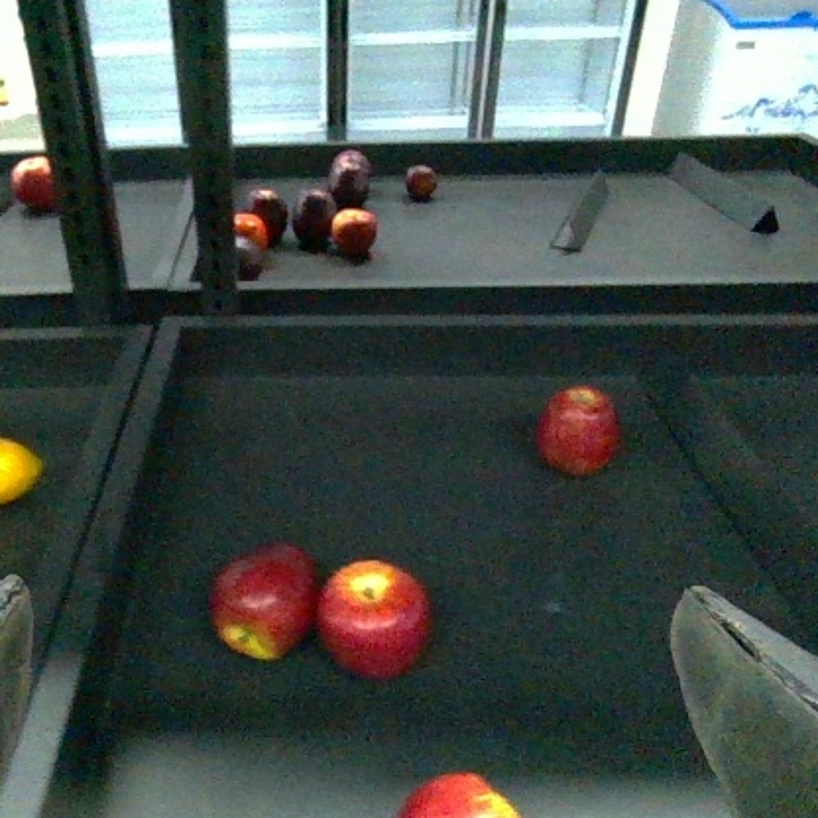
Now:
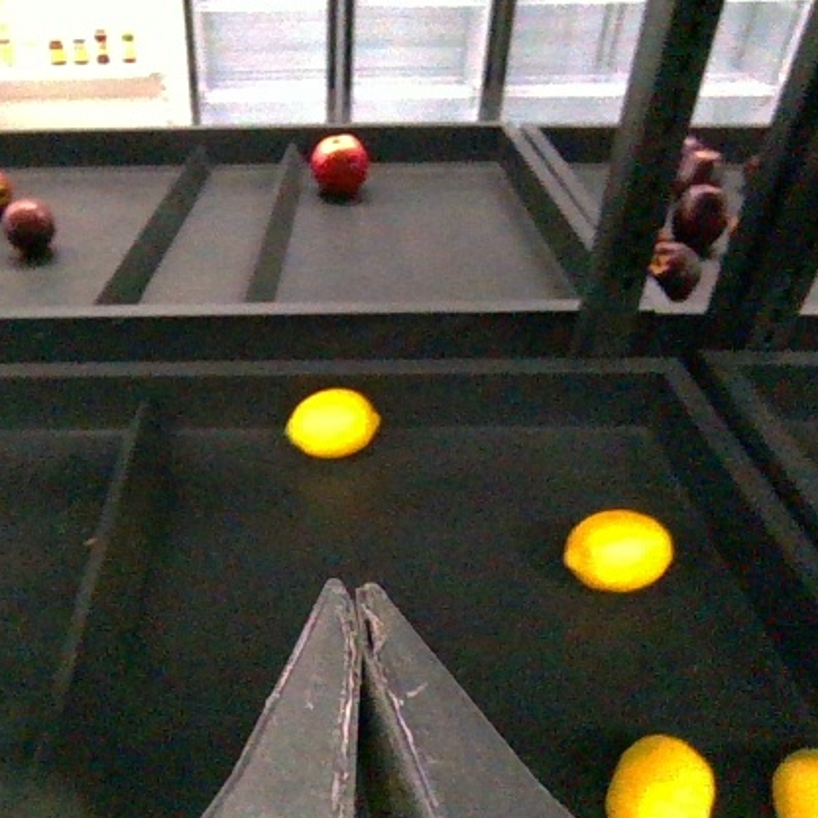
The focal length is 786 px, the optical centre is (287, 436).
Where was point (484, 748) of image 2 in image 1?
on the gripper
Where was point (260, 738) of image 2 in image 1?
on the gripper
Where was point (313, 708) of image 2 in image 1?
on the gripper
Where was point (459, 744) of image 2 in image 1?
on the gripper
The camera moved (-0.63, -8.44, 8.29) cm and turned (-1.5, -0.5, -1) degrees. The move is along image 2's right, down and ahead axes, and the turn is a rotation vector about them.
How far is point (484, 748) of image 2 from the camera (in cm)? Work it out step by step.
In image 1: it moves with the camera, so can't triangulate
Depth by eye ≈ 7.1 cm
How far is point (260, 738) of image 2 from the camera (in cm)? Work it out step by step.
In image 1: it moves with the camera, so can't triangulate
Depth by eye ≈ 7.1 cm
